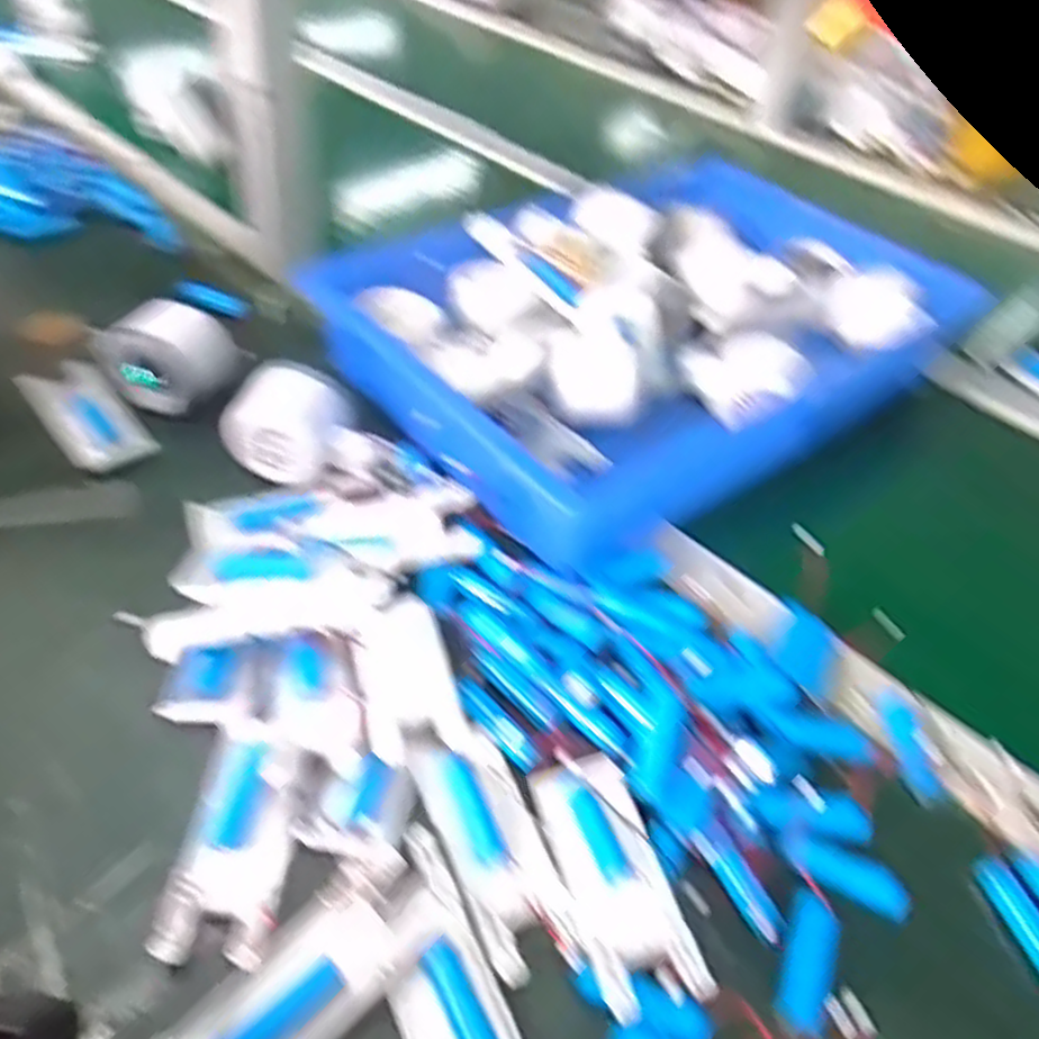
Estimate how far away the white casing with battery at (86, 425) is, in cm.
54.1
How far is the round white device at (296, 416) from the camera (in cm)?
51.8
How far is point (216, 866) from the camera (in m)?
0.356
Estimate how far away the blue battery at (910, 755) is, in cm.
42.9
